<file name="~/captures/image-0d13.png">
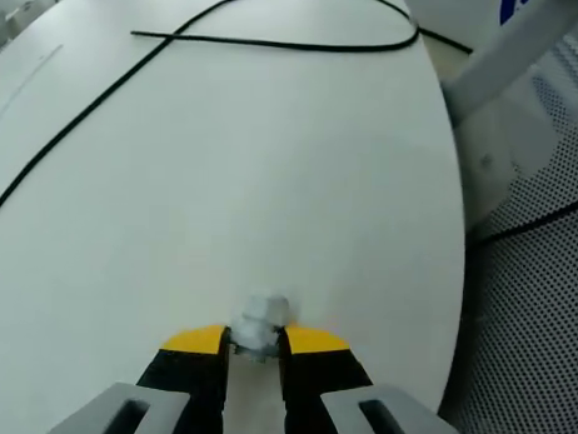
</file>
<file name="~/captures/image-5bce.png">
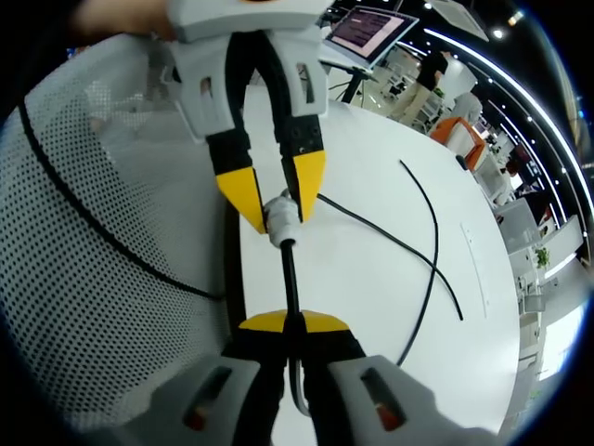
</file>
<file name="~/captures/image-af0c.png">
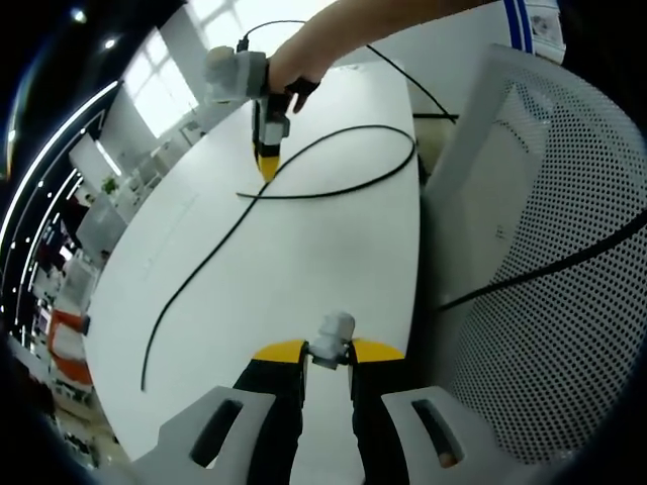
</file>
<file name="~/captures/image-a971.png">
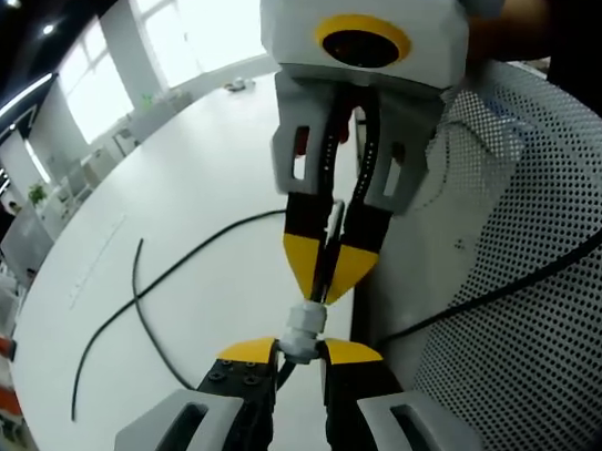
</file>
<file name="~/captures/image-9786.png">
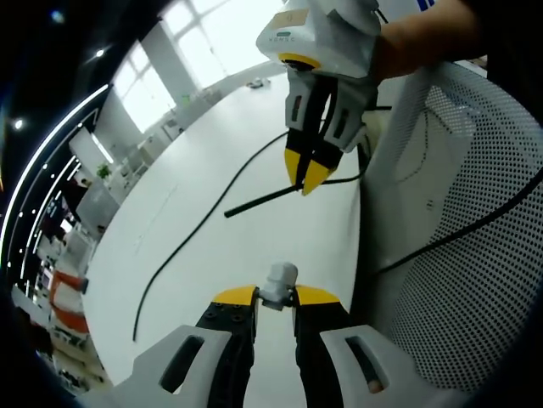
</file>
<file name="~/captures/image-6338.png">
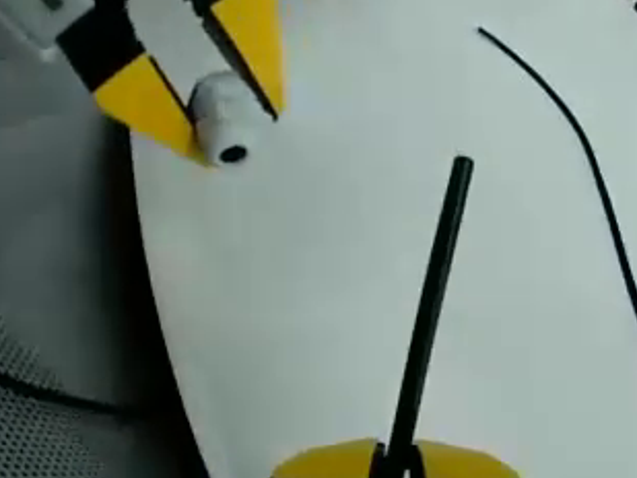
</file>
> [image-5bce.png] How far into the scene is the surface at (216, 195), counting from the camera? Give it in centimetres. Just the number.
24.2
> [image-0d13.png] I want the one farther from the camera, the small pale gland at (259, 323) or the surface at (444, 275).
surface at (444, 275)
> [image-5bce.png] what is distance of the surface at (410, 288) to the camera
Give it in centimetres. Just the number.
25.8
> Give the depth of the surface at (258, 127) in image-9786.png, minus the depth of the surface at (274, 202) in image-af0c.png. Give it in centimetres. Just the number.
23.6
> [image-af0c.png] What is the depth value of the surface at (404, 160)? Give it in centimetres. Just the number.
34.2
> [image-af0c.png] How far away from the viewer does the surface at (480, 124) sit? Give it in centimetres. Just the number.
15.6
